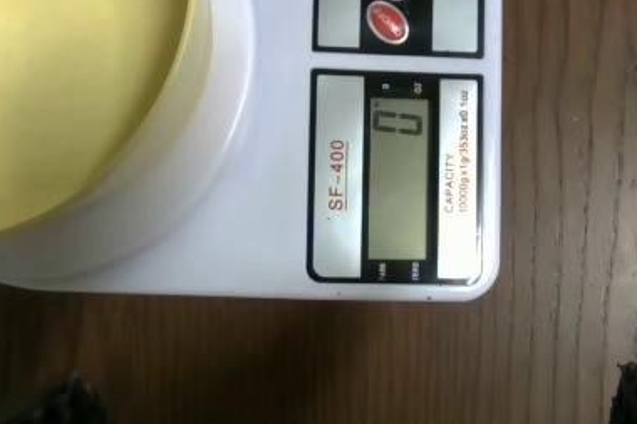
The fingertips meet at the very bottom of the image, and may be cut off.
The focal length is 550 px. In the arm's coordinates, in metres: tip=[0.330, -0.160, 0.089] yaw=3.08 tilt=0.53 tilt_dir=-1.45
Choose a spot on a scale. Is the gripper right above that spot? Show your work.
Scale: pixel (319, 193)
Going straight down, the gripper lands at: (383, 328)
Error right in the image ≈ -0.020 m
Error up in the image ≈ 0.045 m
Image right, in the arm's axes = (cos(yaw), sin(yaw)) = (cos(3.08), sin(3.08)) = (-0.998, 0.062)
Image up, in the arm's axes = (-sin(yaw), cos(yaw)) = (-0.062, -0.998)
Move = error right × image right + error up × image up = -0.020 × (-0.998, 0.062) + 0.045 × (-0.062, -0.998) = (0.017, -0.046) m
Target = tip + move = (0.330, -0.160) + (0.017, -0.046) = (0.347, -0.206) m
Length of the move = √(0.017² + (-0.046)²) = 0.049 m
Lined up (within 0.02 m)? 0.049 ≥ 0.02, so no
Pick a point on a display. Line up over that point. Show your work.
Display: pixel (398, 114)
Going straight down, the gripper lands at: (383, 328)
Error right in the image ≈ 0.006 m
Error up in the image ≈ 0.070 m
Image right, in the arm's axes = (cos(yaw), sin(yaw)) = (cos(3.08), sin(3.08)) = (-0.998, 0.062)
Image up, in the arm's axes = (-sin(yaw), cos(yaw)) = (-0.062, -0.998)
Move = error right × image right + error up × image up = 0.006 × (-0.998, 0.062) + 0.070 × (-0.062, -0.998) = (-0.010, -0.069) m
Target = tip + move = (0.330, -0.160) + (-0.010, -0.069) = (0.320, -0.229) m
Length of the move = √((-0.010)² + (-0.069)²) = 0.070 m
Lined up before moving (within 0.02 m)? 0.070 ≥ 0.02, so no
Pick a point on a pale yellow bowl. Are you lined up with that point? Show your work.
Pale yellow bowl: pixel (10, 19)
Going straight down, the gripper lands at: (383, 328)
Error right in the image ≈ -0.109 m
Error up in the image ≈ 0.093 m
Image right, in the arm's axes = (cos(yaw), sin(yaw)) = (cos(3.08), sin(3.08)) = (-0.998, 0.062)
Image up, in the arm's axes = (-sin(yaw), cos(yaw)) = (-0.062, -0.998)
Move = error right × image right + error up × image up = -0.109 × (-0.998, 0.062) + 0.093 × (-0.062, -0.998) = (0.103, -0.100) m
Target = tip + move = (0.330, -0.160) + (0.103, -0.100) = (0.433, -0.260) m
Length of the move = √(0.103² + (-0.100)²) = 0.144 m
Lined up (within 0.02 m)? 0.144 ≥ 0.02, so no
